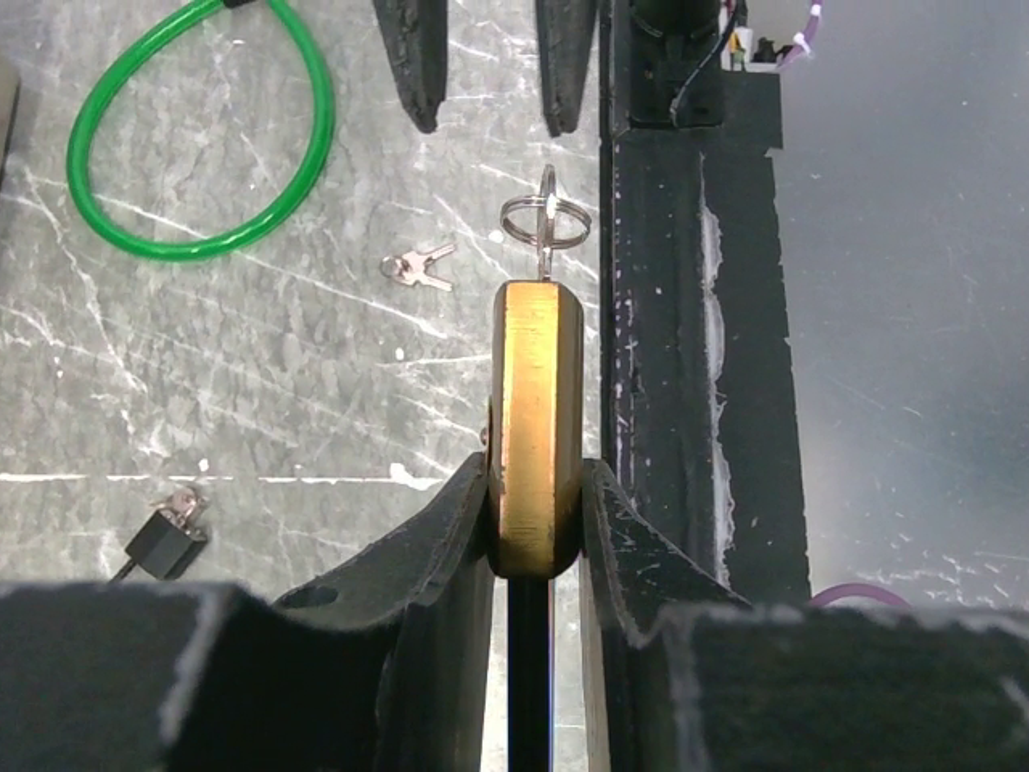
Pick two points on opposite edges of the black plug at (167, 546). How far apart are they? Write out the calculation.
Physical span ~ 3.4 cm
Edges: (142, 529), (190, 562)
Span in the image = sqrt((190 - 142)**2 + (562 - 529)**2) = 58 px
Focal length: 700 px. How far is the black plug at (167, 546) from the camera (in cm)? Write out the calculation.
Depth = focal length * physical span / span in the image = 700 * 3.4 / 58 = 41.0 cm
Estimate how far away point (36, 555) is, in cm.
42.7
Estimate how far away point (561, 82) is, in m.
0.116
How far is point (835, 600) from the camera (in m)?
0.419
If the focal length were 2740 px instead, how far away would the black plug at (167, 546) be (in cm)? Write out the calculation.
Depth = focal length * physical span / span in the image = 2740 * 3.4 / 58 = 160.6 cm
